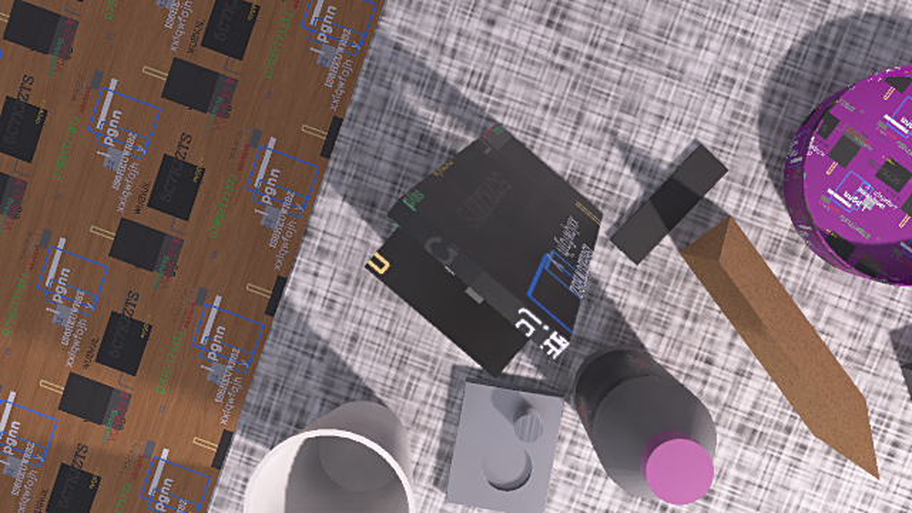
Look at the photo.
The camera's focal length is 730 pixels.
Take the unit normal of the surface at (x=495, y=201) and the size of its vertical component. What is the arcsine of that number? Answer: ~20°
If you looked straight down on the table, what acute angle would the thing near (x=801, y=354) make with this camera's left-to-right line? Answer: ~53°
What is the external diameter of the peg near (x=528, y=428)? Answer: ~17 millimeters
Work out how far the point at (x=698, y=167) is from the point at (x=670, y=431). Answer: ~184 millimeters
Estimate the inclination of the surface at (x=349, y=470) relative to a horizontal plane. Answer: ~0°
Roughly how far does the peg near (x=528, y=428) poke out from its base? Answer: ~18 millimeters
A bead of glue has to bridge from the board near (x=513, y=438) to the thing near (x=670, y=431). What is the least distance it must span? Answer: ~6 millimeters
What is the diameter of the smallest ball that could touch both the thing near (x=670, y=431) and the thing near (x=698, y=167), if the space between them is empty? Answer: ~51 millimeters
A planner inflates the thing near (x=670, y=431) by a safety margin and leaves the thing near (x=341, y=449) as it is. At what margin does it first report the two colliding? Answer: ~96 millimeters
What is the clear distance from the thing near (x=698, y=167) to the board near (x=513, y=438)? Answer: ~94 millimeters
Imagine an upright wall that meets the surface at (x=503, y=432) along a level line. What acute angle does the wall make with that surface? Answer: ~90°
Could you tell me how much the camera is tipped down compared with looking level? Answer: ~86°
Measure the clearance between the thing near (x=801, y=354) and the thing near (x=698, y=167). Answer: ~14 millimeters
